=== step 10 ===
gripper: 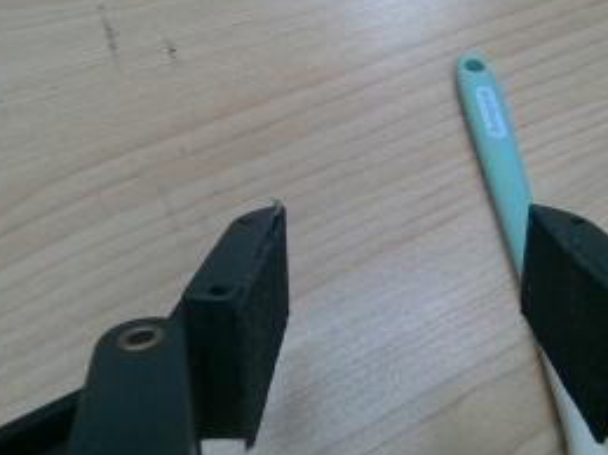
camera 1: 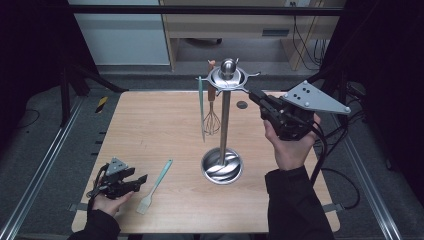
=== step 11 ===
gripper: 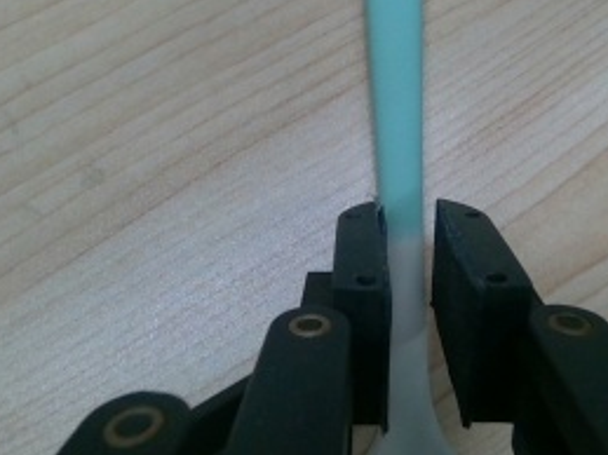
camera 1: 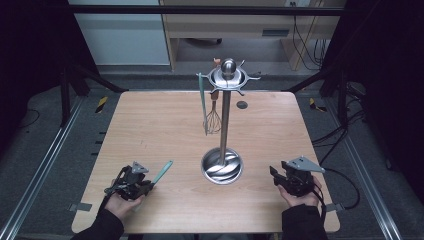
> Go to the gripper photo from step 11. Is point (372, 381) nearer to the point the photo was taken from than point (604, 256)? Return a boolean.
true
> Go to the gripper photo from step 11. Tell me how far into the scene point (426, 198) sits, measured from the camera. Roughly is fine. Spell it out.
four inches
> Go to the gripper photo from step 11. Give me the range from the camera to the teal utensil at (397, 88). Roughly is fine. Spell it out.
four inches
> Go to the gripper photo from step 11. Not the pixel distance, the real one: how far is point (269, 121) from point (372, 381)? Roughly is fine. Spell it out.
three inches
